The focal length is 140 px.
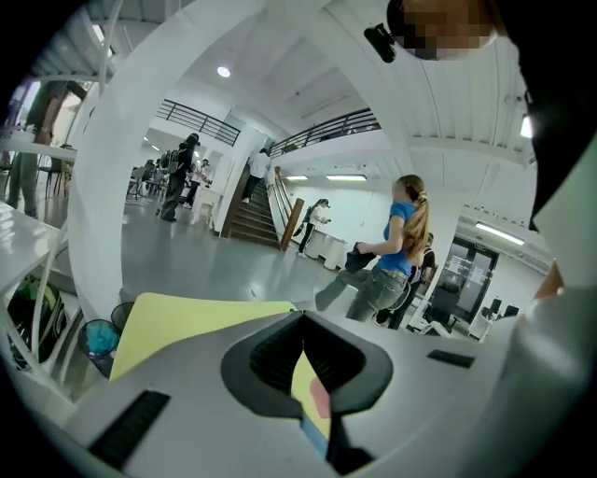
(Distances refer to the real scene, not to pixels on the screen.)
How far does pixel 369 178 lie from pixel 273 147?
4272 millimetres

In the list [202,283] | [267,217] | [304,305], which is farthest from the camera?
[267,217]

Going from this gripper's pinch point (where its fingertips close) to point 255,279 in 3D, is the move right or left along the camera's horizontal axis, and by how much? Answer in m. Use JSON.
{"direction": "left", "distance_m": 0.534}

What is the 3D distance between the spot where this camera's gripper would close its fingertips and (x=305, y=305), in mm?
1458

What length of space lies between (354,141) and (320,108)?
3893 mm

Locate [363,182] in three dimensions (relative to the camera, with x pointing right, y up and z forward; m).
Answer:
(1.580, 1.467, 3.275)

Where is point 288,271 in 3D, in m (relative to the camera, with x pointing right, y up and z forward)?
(-0.192, -0.484, 2.162)

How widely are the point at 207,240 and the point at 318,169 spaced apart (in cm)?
340.7

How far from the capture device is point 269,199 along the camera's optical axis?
13.268 feet

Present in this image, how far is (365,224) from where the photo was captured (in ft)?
10.218

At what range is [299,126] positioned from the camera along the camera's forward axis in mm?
5136

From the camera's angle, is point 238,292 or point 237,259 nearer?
point 238,292

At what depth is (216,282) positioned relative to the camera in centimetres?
119.2

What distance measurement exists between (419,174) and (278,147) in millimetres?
5045

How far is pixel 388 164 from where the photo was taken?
240.5cm

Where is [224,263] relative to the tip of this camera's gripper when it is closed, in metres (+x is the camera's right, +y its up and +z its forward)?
(-0.929, -0.230, 1.455)

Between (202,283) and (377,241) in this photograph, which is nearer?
(202,283)

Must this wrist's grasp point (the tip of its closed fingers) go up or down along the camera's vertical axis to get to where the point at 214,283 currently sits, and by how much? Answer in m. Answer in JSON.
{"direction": "down", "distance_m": 0.345}

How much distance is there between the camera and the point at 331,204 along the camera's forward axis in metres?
3.798

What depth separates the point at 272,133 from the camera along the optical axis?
510.7 cm

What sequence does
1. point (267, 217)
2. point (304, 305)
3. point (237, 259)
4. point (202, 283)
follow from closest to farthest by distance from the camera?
point (202, 283) < point (304, 305) < point (237, 259) < point (267, 217)

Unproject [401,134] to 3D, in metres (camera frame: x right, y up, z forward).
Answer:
(1.319, 1.385, 1.364)

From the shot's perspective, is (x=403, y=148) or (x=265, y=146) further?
(x=265, y=146)

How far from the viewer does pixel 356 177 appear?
2.807 m

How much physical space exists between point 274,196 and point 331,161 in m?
1.839

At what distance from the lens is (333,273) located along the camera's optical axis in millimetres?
2970

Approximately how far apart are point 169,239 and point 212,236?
74.9 cm
